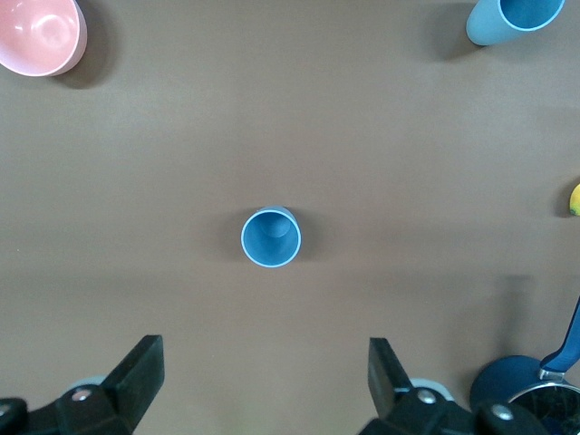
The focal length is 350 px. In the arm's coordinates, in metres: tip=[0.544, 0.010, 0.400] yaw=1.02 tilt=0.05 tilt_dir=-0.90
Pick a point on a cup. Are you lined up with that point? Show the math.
Cup: pixel (270, 233)
Spot straight below the gripper: (287, 214)
Error right in the image ≈ -0.027 m
Error up in the image ≈ -0.030 m
Image right, in the arm's axes = (cos(yaw), sin(yaw)) = (cos(1.02), sin(1.02)) = (0.523, 0.852)
Image up, in the arm's axes = (-sin(yaw), cos(yaw)) = (-0.852, 0.523)
Move = error right × image right + error up × image up = -0.027 × (0.523, 0.852) + (-0.030) × (-0.852, 0.523) = (0.011, -0.039) m
Target = tip + move = (0.544, 0.010) + (0.011, -0.039) = (0.555, -0.029) m
Distance to move = √(0.011² + (-0.039)²) = 0.041 m
Lined up (within 0.02 m)? 0.041 ≥ 0.02, so no
